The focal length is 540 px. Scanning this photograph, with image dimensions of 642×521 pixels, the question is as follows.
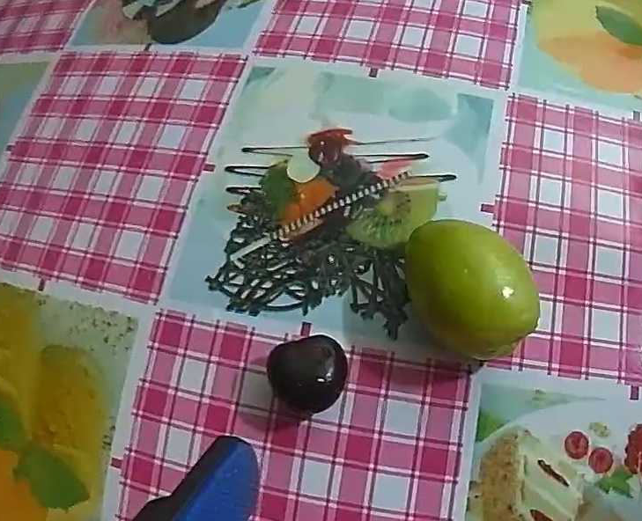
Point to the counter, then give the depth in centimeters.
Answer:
(346,508), 17.3 centimeters

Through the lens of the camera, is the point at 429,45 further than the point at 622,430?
Yes

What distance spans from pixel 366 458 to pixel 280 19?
0.210m

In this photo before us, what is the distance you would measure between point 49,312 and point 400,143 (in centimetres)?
16.9

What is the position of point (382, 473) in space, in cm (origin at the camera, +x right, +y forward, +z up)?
(1.9, 17.6, -7.3)

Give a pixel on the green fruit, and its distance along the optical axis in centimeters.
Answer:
(471,289), 16.1 centimeters

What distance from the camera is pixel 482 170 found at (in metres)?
0.214

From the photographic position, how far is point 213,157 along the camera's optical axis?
233mm

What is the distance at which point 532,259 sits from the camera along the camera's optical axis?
0.644 feet

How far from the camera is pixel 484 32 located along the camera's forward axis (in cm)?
24.0

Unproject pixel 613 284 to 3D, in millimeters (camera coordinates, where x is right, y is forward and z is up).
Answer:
(112, 188, -9)

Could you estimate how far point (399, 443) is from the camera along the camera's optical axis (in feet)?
0.588

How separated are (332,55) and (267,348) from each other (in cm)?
13.8

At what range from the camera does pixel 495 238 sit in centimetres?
16.9

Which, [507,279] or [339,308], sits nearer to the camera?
[507,279]

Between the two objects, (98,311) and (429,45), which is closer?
(98,311)

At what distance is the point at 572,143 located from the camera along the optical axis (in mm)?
213

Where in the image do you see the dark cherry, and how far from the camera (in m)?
(308, 373), 0.173 m

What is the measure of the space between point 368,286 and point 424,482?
74mm

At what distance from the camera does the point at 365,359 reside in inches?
7.54
